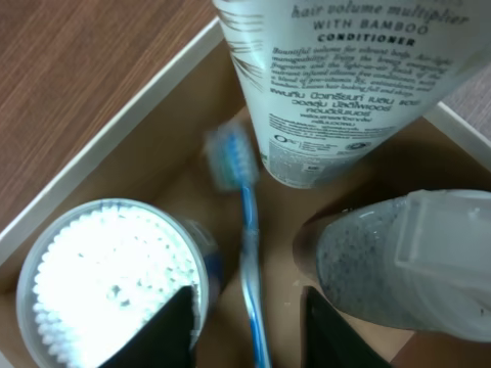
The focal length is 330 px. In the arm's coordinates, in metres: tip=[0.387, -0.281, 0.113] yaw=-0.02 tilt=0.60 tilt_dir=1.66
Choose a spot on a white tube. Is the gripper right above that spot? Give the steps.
White tube: at (349, 64)
Where the gripper would land: (264, 263)
Offset right in the picture: about 0.024 m
Offset up in the picture: about 0.055 m
Picture right, in the arm's axes = (cos(yaw), sin(yaw)) = (cos(-0.02), sin(-0.02)) = (1.000, -0.020)
Picture up, in the arm's axes = (-sin(yaw), cos(yaw)) = (0.020, 1.000)
Move = offset right * picture right + offset up * picture up = 0.024 * (1.000, -0.020) + 0.055 * (0.020, 1.000) = (0.025, 0.055) m
Goal = tip + move = (0.387, -0.281) + (0.025, 0.055) = (0.412, -0.226) m
Length of the move = sqrt(0.025^2 + 0.055^2) = 0.060 m
Lined up (within 0.02 m)? 0.060 >= 0.02, so no
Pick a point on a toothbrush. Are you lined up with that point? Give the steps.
Toothbrush: at (231, 156)
Where the gripper would land: (264, 263)
Offset right in the picture: about -0.021 m
Offset up in the picture: about 0.069 m
Picture right, in the arm's axes = (cos(yaw), sin(yaw)) = (cos(-0.02), sin(-0.02)) = (1.000, -0.020)
Picture up, in the arm's axes = (-sin(yaw), cos(yaw)) = (0.020, 1.000)
Move = offset right * picture right + offset up * picture up = -0.021 * (1.000, -0.020) + 0.069 * (0.020, 1.000) = (-0.020, 0.069) m
Goal = tip + move = (0.387, -0.281) + (-0.020, 0.069) = (0.367, -0.212) m
Length of the move = sqrt((-0.020)^2 + 0.069^2) = 0.072 m
Lined up (within 0.02 m)? 0.072 >= 0.02, so no
